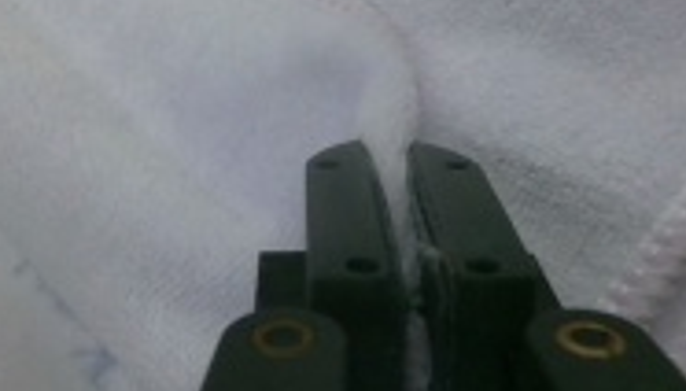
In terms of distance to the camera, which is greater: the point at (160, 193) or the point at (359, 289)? the point at (160, 193)
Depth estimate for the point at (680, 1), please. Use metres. 0.118 m
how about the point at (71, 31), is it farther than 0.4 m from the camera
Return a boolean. false
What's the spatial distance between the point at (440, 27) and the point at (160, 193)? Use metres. 0.051 m
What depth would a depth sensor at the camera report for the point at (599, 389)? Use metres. 0.064 m
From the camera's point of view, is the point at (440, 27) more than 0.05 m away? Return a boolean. true
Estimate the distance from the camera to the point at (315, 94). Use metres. 0.125 m
